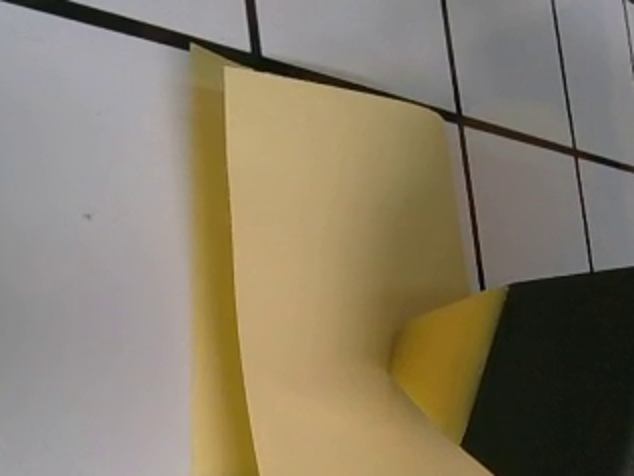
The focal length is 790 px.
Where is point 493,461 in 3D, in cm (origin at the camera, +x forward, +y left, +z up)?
(16.2, -3.7, -4.7)

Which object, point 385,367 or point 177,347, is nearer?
point 177,347

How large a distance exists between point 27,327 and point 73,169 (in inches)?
1.31

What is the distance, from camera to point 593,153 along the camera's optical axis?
0.374 m

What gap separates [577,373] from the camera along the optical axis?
15.6 centimetres

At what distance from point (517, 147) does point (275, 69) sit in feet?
0.444

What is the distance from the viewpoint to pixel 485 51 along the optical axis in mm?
305

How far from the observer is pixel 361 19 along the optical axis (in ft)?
0.805

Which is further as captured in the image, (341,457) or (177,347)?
(341,457)

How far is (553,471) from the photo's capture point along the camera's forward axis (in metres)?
0.153

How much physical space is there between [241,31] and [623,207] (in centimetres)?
25.7

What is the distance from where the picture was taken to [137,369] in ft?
0.517

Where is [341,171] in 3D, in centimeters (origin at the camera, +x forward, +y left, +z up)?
(22.3, -0.7, 1.8)

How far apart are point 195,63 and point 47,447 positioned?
94mm

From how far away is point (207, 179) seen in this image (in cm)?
18.3

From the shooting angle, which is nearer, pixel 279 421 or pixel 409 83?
pixel 279 421

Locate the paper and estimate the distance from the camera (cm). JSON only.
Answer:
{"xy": [323, 305], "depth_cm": 20.6}

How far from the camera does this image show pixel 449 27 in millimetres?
288
